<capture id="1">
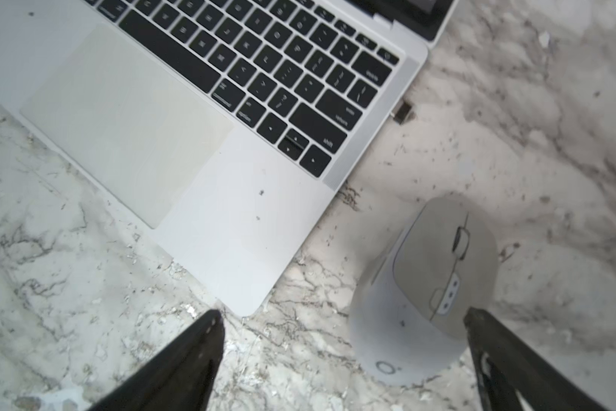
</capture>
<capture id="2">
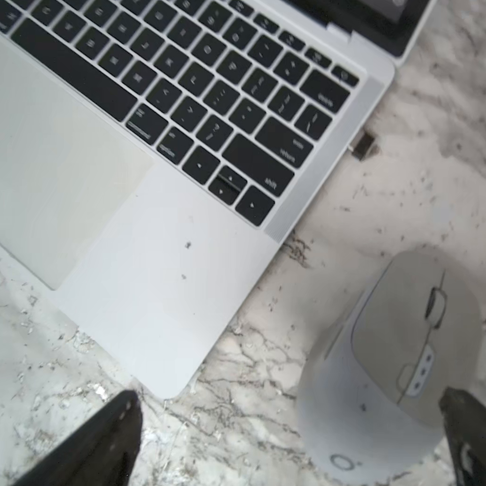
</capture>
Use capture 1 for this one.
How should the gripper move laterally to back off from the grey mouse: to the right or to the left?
left
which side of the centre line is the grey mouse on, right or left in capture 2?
right
